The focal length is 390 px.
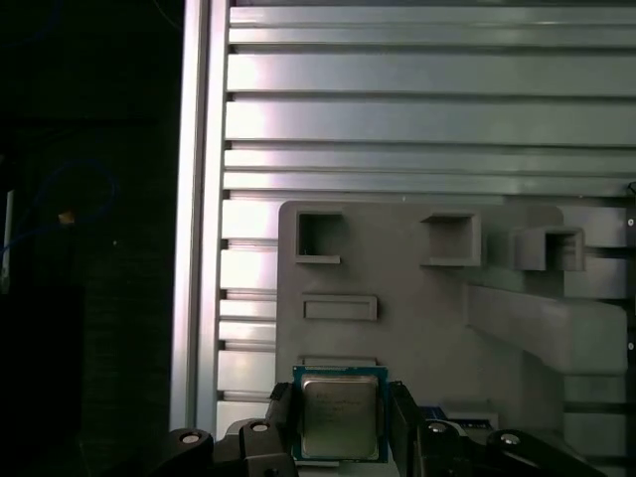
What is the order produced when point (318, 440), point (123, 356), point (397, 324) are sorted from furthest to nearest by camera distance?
point (123, 356) → point (397, 324) → point (318, 440)

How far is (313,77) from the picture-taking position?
316 millimetres

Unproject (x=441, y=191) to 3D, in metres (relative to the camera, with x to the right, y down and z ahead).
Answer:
(0.097, -0.041, 0.309)

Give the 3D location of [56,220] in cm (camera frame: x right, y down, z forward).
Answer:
(-81.2, -7.2, 120.4)

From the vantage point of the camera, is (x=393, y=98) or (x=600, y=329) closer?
(x=600, y=329)

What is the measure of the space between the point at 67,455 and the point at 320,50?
4.569 ft

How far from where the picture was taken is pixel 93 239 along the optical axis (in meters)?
1.199

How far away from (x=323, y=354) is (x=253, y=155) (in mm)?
166

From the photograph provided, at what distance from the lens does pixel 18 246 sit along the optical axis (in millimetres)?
1206

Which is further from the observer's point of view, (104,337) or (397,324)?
(104,337)

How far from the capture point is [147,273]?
3.896 ft

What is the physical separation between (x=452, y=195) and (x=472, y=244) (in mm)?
61

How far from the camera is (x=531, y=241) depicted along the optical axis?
0.269m

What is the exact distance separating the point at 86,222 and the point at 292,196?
1127 mm

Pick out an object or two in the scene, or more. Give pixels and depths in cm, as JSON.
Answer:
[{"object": "cpu", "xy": [340, 409], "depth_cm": 14.7}, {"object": "tray", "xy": [417, 299], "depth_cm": 29.8}]

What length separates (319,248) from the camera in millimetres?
303

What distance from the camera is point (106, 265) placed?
119.4cm

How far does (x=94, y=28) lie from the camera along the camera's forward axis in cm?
123.5
